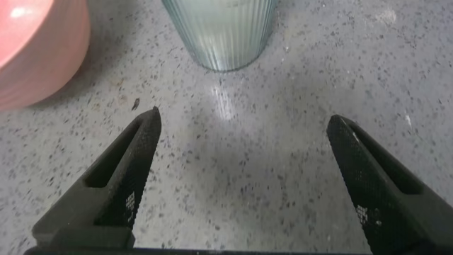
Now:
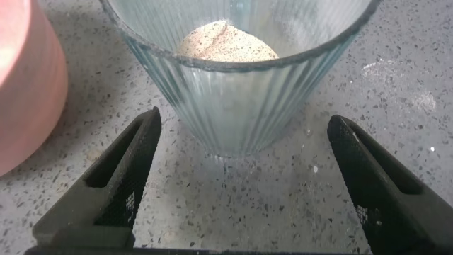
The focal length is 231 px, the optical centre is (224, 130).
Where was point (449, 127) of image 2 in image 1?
[405, 34]
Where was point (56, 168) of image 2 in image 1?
[89, 93]
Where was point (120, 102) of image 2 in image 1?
[132, 40]
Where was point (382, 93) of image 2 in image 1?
[350, 13]
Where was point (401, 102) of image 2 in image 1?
[366, 18]
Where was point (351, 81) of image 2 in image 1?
[323, 5]
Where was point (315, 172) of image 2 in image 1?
[293, 78]
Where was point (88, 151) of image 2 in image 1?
[112, 79]
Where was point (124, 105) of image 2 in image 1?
[135, 42]
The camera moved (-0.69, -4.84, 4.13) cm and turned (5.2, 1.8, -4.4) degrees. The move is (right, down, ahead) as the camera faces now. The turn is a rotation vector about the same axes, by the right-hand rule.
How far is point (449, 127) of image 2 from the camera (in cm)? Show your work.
Same point in image 1: (405, 34)
Lens distortion: small
Corrected for the turn = (405, 34) rotated by (-5.2, -1.8, 4.4) degrees = (394, 73)
Disparity in x = 394 - 449 = -55 px
Pixels from centre = 394 - 224 = 170 px
Depth = (focal length × move right - pixels from centre × move ahead) / disparity = (231 × (-0.69) - 170 × 4.13) / (-55) = (-159.39 - 702.1) / (-55) = -861.49 / (-55) = 15.7 cm
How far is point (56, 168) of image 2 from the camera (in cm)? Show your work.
Same point in image 1: (89, 93)
Lens distortion: small
Corrected for the turn = (89, 93) rotated by (-5.2, -1.8, 4.4) degrees = (83, 103)
Disparity in y = 103 - 168 = -65 px
Pixels from centre = 103 - 130 = -27 px
Depth = (focal length × move down - pixels from centre × move ahead) / disparity = (231 × (-4.84) - (-27) × 4.13) / (-65) = (-1118.04 - (-111.51)) / (-65) = -1006.53 / (-65) = 15.5 cm
